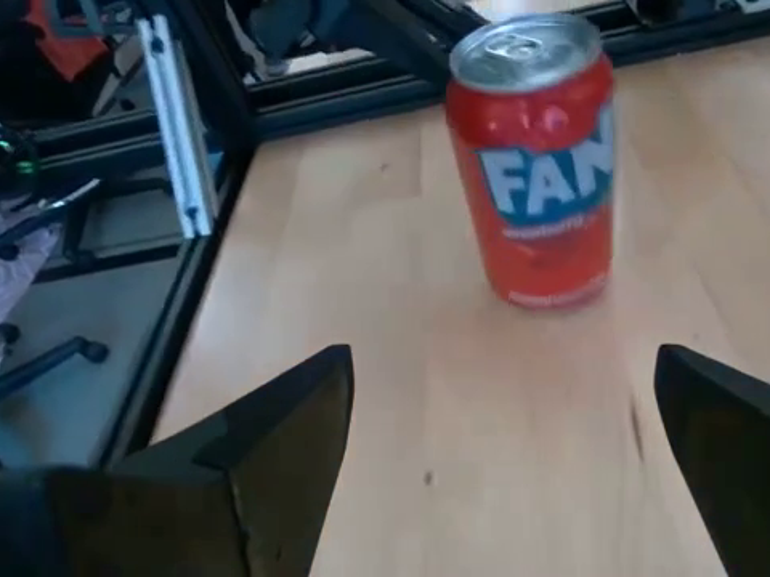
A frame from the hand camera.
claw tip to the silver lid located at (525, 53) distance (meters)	0.135
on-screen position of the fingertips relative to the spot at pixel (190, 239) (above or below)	below
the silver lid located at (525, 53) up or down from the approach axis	up
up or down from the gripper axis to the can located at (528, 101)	up
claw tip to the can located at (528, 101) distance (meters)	0.112
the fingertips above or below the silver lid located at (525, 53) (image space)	below
